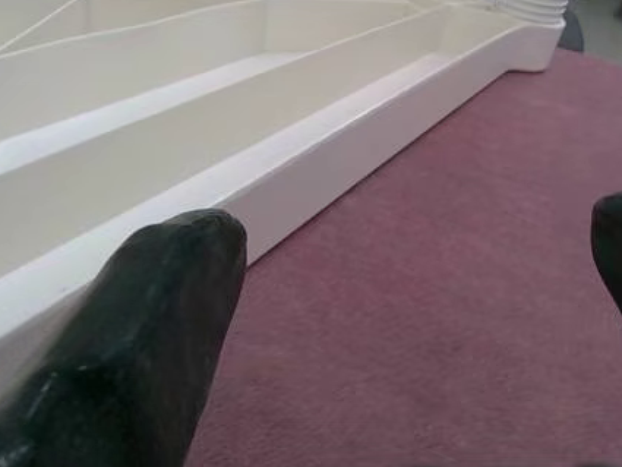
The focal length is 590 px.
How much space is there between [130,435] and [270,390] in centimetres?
10.5

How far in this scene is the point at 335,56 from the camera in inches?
9.89

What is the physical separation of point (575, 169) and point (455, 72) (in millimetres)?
86

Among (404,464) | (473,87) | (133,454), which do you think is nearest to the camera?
(133,454)

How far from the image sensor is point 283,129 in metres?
0.234

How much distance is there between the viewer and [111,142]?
0.172 metres

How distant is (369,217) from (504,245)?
0.183 ft

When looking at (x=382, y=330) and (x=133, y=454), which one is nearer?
(x=133, y=454)

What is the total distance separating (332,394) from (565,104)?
0.984 ft

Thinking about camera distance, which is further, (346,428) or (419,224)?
(419,224)

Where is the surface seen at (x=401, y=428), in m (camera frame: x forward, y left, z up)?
(0.164, -0.025, -0.053)

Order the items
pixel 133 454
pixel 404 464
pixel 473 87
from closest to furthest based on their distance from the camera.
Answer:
pixel 133 454, pixel 404 464, pixel 473 87

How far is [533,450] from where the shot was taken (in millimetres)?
163

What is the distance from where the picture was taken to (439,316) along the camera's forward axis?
0.649 ft

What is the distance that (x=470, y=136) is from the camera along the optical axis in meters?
0.313

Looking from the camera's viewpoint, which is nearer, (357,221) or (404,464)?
(404,464)

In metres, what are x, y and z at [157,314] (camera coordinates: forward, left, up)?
(0.068, 0.017, -0.009)

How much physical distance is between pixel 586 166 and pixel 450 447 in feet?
0.666

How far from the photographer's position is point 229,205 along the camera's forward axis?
158 mm

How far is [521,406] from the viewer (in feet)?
0.570

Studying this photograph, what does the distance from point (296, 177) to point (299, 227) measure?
0.131ft

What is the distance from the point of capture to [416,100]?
25.0cm

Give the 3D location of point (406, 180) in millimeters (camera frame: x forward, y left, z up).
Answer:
(263, -43, 24)
